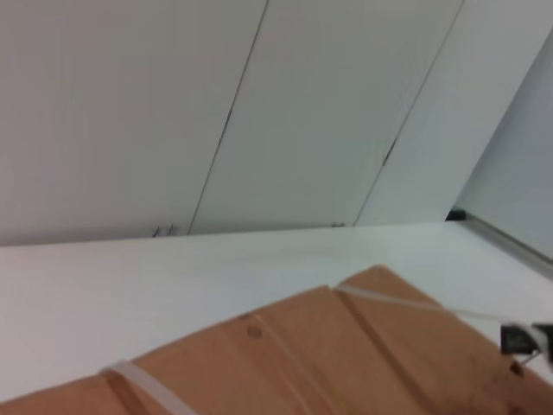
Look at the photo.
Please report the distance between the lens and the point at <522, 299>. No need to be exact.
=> Approx. 42 in
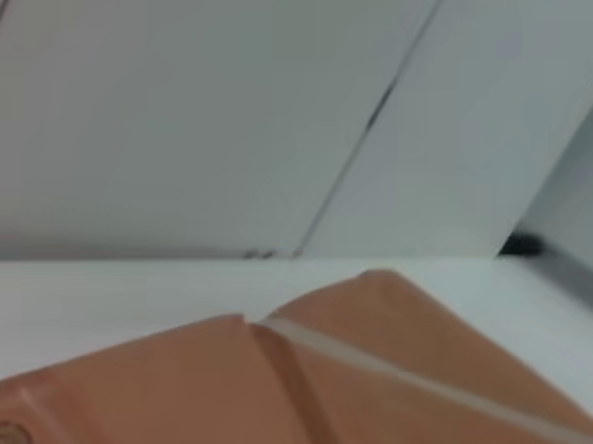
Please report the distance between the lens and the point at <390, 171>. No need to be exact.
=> Approx. 46 in
